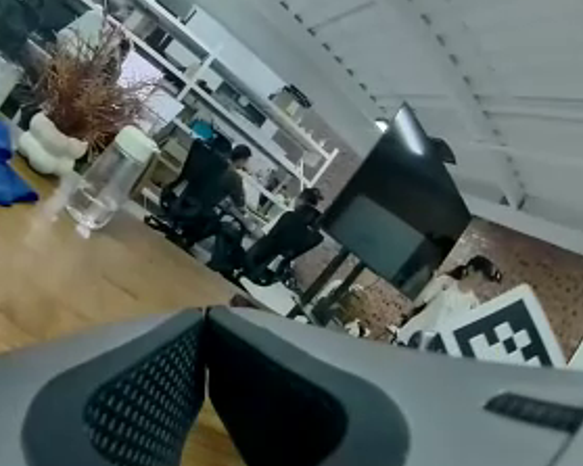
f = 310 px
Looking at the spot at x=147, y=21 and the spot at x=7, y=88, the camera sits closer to the spot at x=7, y=88.
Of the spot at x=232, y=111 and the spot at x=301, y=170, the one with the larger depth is the spot at x=301, y=170.
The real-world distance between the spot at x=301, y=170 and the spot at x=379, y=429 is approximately 4.20 m.
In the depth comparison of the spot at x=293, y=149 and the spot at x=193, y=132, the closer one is the spot at x=193, y=132.
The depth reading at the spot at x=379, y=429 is 0.06 m.
